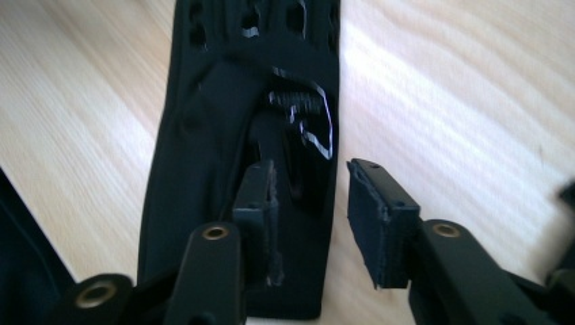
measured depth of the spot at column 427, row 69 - 15.7 cm
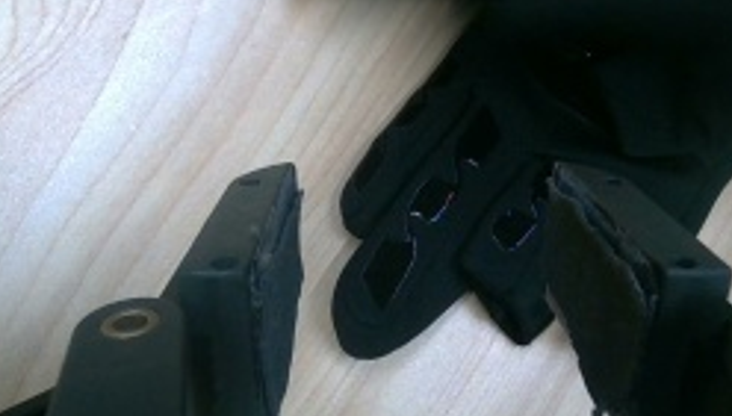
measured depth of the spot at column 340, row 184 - 19.1 cm
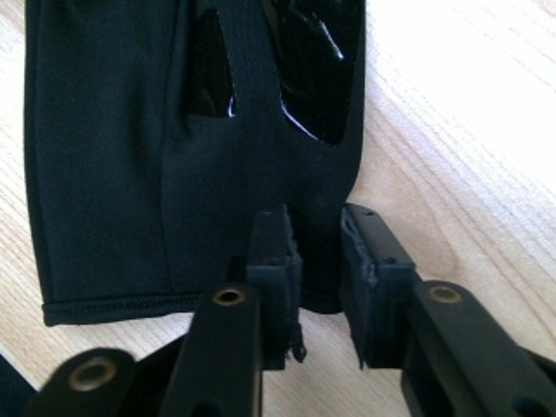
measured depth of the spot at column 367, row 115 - 10.8 cm
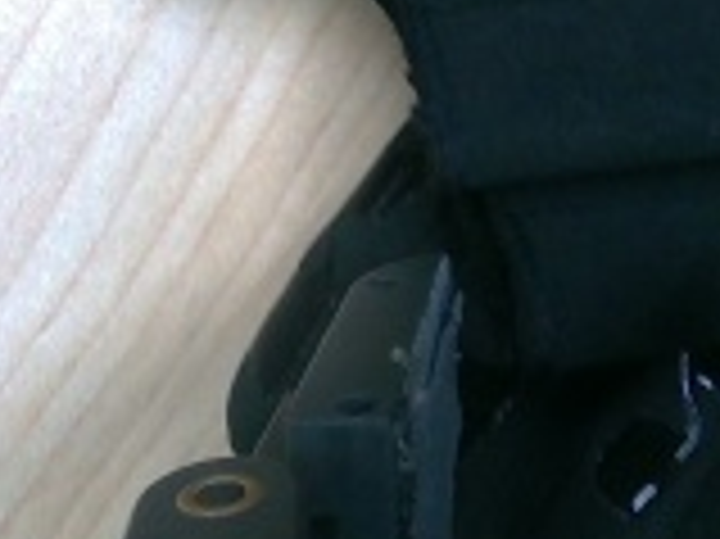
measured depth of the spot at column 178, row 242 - 12.6 cm
